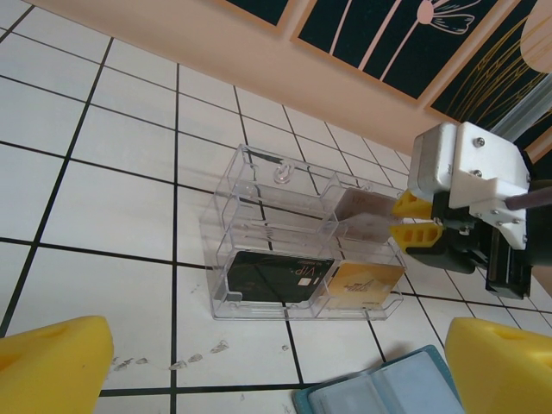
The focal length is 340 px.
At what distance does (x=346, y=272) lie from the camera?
1.036 feet

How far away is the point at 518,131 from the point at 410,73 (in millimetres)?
338

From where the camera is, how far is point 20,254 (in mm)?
230

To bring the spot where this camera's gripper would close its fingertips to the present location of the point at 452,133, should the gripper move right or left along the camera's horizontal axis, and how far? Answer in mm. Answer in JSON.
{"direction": "right", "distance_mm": 97}

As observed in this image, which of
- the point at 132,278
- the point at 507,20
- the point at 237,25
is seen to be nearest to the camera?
the point at 132,278

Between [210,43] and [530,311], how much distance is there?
2.228 ft

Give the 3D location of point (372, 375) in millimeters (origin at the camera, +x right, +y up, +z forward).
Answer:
(82, -140, 285)

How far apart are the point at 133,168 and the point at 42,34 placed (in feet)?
0.827

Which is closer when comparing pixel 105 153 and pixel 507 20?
pixel 105 153

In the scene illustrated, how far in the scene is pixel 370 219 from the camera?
13.54 inches

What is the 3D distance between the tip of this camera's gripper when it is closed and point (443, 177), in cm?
13.8

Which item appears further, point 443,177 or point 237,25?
point 237,25

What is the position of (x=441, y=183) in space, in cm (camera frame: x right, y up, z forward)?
(9.0, 1.4, 18.4)

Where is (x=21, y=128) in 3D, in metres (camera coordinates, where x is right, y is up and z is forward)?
(-0.228, 0.072, 0.305)

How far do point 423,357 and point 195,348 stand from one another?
212 mm

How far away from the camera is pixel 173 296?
263 mm

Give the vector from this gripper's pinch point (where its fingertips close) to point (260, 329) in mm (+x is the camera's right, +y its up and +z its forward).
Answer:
(-12, -64, 186)

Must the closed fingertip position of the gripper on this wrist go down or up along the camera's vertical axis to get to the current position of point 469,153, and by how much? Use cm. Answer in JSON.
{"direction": "up", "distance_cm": 6.5}

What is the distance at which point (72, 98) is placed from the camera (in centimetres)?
36.8

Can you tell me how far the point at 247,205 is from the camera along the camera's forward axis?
384 mm

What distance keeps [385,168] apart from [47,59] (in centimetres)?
56.5

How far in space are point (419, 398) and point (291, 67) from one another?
545 mm

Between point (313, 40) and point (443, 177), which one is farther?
point (313, 40)

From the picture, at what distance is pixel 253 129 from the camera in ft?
1.698

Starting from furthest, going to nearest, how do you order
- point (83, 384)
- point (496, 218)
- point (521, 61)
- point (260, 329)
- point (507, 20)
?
point (521, 61), point (507, 20), point (260, 329), point (496, 218), point (83, 384)

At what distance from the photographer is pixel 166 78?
50.2 centimetres

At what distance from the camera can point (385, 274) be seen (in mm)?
341
